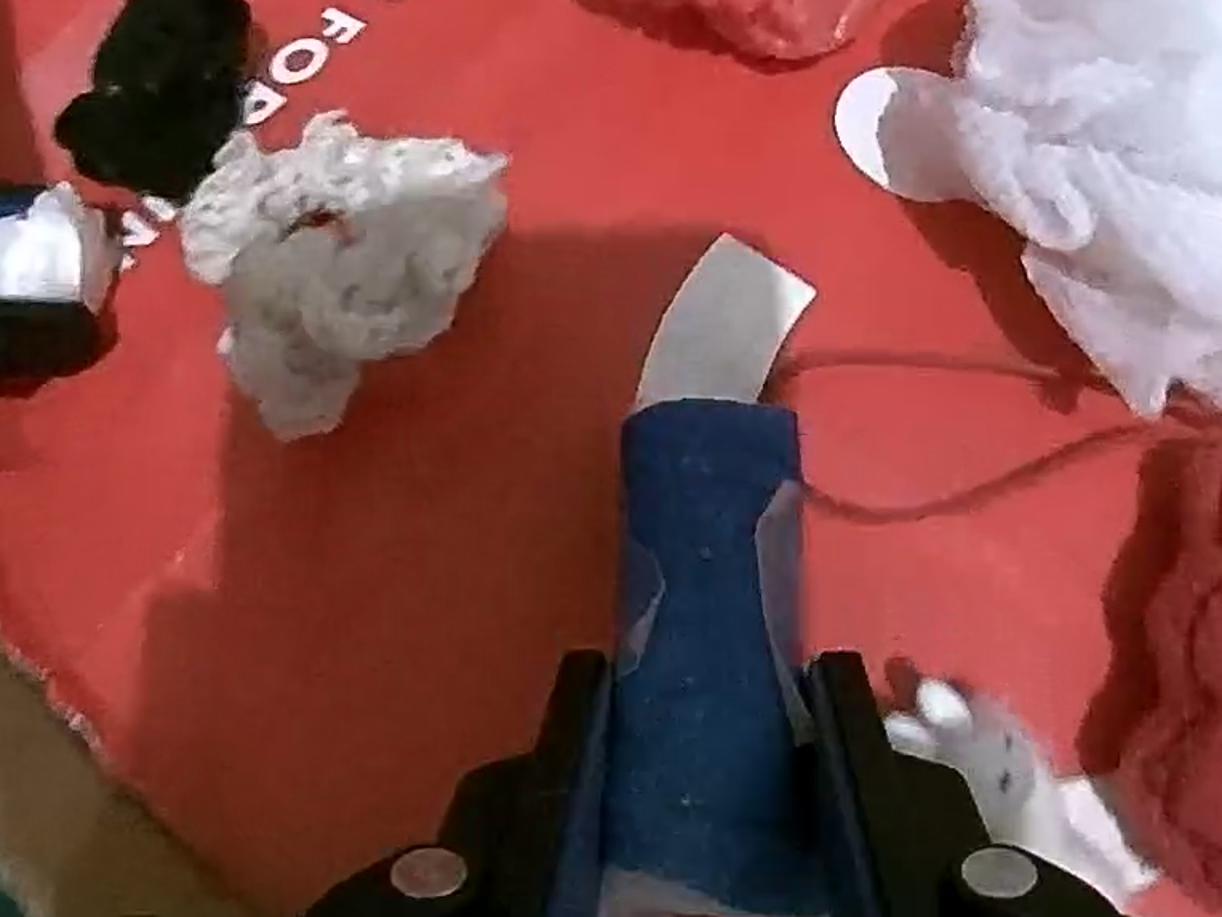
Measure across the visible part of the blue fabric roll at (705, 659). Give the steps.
True span ≈ 2.2 cm
Edges: (618, 664), (797, 654)
Span in the image = √((797 − 618)² + (664 − 654)²) = 179 px
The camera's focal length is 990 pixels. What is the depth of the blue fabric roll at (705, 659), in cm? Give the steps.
Depth = focal length × true span / span in the image = 990 × 2.2 / 179 = 12.2 cm
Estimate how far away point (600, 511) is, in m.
0.153
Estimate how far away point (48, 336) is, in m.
0.146
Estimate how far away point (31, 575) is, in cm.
14.0
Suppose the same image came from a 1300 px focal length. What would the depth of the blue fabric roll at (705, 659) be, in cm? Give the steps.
Depth = focal length × true span / span in the image = 1300 × 2.2 / 179 = 16.0 cm
